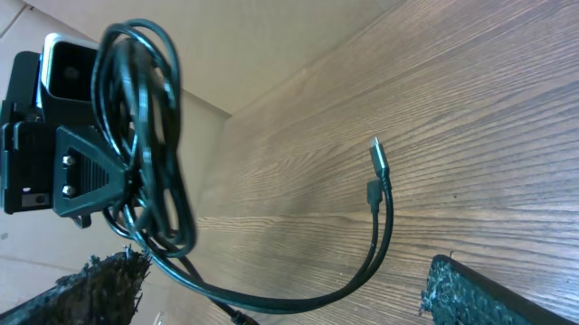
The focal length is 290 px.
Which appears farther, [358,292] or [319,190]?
[319,190]

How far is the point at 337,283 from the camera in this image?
39.0cm

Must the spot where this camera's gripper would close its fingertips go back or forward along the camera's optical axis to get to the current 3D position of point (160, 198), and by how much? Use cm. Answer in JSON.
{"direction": "forward", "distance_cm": 2.5}

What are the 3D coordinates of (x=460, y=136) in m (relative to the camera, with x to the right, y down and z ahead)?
(0.194, -0.027, 0.327)

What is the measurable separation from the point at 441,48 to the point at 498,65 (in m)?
0.091

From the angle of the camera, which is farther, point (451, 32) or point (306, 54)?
point (306, 54)

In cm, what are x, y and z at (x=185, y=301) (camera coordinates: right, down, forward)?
(-27.1, 37.5, 78.0)

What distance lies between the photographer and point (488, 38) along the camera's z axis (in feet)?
1.131

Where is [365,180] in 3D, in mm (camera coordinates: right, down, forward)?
(111, 27, 418)

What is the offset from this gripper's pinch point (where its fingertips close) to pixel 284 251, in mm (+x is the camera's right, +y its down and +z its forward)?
(-4, 122, 415)

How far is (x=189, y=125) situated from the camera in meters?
1.044

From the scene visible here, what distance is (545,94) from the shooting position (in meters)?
0.274

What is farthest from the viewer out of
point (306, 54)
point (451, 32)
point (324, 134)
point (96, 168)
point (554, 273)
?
point (306, 54)

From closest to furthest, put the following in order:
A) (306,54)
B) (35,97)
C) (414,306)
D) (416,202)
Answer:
(35,97)
(414,306)
(416,202)
(306,54)

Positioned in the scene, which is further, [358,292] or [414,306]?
[358,292]

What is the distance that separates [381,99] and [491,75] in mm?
155

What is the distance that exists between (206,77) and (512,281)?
2.759ft

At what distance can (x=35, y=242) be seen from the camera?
74.8 centimetres

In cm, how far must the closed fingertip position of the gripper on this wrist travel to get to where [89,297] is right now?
5.4

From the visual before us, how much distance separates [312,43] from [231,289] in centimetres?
55.8

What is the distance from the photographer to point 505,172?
27.6 centimetres

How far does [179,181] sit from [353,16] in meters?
0.553

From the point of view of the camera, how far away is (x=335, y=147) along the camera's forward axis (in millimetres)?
504

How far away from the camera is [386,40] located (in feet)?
1.643

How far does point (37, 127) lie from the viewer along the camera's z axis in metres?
0.201

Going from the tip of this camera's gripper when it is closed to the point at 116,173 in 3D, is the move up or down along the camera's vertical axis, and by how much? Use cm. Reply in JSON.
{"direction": "up", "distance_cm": 2.7}

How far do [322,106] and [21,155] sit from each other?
0.476m
